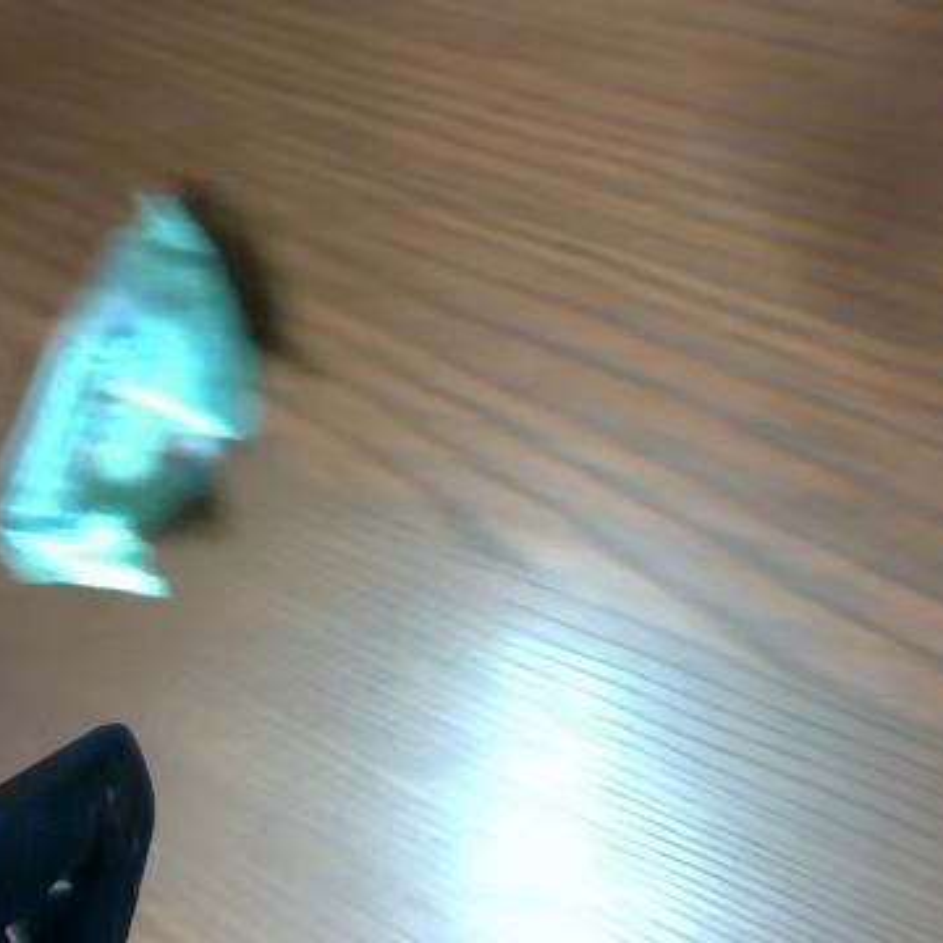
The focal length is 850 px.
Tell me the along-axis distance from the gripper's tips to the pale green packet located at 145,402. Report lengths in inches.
Still 5.8 in.

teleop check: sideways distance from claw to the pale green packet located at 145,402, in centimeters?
It's 11.3 cm left.

